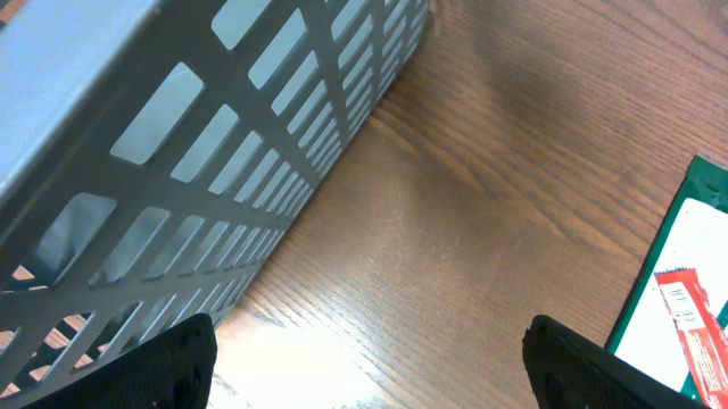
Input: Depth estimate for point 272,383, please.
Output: That's 29.9 cm.
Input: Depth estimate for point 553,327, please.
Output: That's 8.3 cm.
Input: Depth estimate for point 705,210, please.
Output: That's 29.0 cm.
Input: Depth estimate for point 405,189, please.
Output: That's 31.6 cm.
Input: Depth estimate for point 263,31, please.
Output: That's 11.7 cm.
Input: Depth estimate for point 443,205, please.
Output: That's 31.1 cm.
